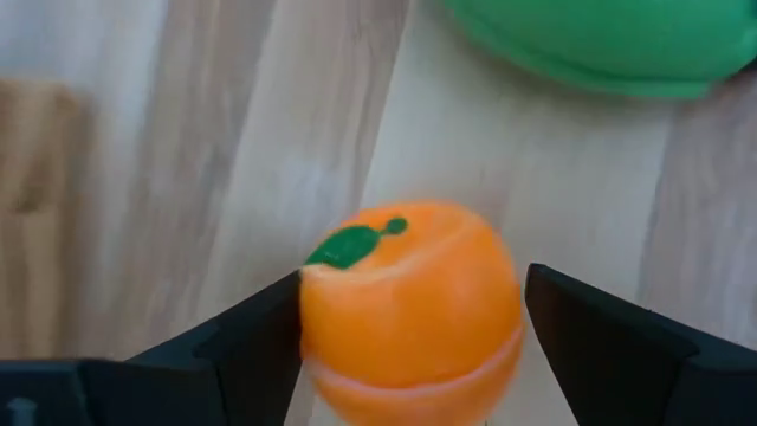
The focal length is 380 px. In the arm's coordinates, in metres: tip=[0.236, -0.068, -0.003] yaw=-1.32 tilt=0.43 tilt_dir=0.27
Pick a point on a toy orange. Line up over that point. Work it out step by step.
Toy orange: pixel (411, 290)
Going straight down, the gripper lands at: (417, 283)
Error right in the picture ≈ -0.003 m
Error up in the picture ≈ 0.002 m
Picture right, in the arm's axes = (cos(yaw), sin(yaw)) = (cos(-1.32), sin(-1.32)) = (0.248, -0.969)
Picture up, in the arm's axes = (-sin(yaw), cos(yaw)) = (0.969, 0.248)
Move = error right * picture right + error up * picture up = -0.003 * (0.248, -0.969) + 0.002 * (0.969, 0.248) = (0.001, 0.003) m
Goal = tip + move = (0.236, -0.068) + (0.001, 0.003) = (0.237, -0.065) m
Distance to move = sqrt(0.001^2 + 0.003^2) = 0.003 m
Already lined up (within 0.02 m)? 0.003 < 0.02, so yes
